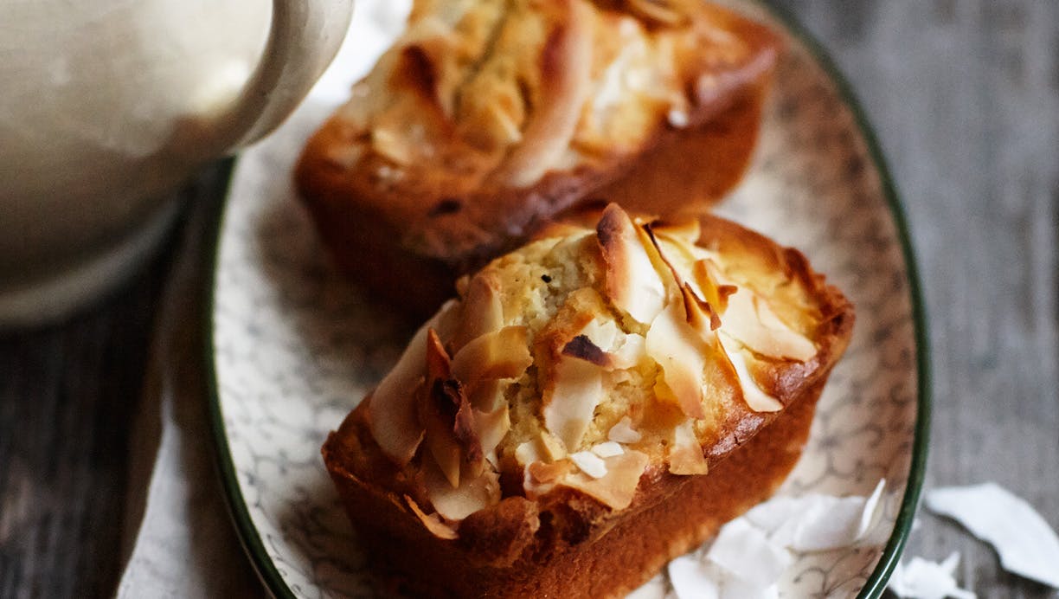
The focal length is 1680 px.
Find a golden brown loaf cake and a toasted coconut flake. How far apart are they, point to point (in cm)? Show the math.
Golden brown loaf cake: pixel (590, 408), depth ≈ 25.4 cm
Toasted coconut flake: pixel (400, 400), depth ≈ 26.6 cm
Difference in the image plane ≈ 3.0 cm
Depth difference = 26.6 - 25.4 = 1.2 cm
Total distance = √(difference in the image plane² + depth difference²) = √(3.0² + 1.2²) = 3.2 cm
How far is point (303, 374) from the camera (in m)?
0.308
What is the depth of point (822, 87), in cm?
34.7
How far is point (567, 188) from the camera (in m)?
0.303
